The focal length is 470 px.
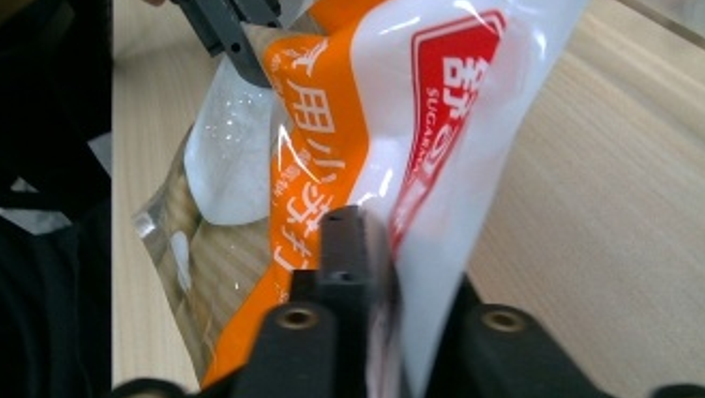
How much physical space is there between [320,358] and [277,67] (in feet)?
0.20

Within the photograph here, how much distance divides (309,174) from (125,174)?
0.20 metres

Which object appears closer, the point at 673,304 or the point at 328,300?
the point at 328,300

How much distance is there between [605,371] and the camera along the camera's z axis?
126mm

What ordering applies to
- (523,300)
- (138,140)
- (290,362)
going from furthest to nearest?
(138,140) → (523,300) → (290,362)

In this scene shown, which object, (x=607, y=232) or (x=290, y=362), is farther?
(x=607, y=232)

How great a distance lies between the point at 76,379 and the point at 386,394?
0.721ft

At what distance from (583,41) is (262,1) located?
0.13m

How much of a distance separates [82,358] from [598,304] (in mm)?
244

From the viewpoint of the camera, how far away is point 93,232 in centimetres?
34.4

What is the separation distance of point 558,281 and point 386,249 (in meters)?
0.08

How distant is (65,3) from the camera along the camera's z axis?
0.38m

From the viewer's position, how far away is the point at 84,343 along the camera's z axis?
0.802 ft

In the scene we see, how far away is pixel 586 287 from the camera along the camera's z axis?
0.14m

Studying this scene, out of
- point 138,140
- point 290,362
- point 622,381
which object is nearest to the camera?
point 290,362

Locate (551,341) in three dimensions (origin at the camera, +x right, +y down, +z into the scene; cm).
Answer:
(2.7, 1.9, 6.4)

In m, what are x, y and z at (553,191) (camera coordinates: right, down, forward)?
(0.068, -0.002, 0.161)

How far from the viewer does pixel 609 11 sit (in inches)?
7.72

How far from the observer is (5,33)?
34.2 cm

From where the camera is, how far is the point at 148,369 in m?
0.18

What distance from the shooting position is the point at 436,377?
0.08 metres

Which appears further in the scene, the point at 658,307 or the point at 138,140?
the point at 138,140

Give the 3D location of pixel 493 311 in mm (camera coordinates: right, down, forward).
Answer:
(21, 17, 72)
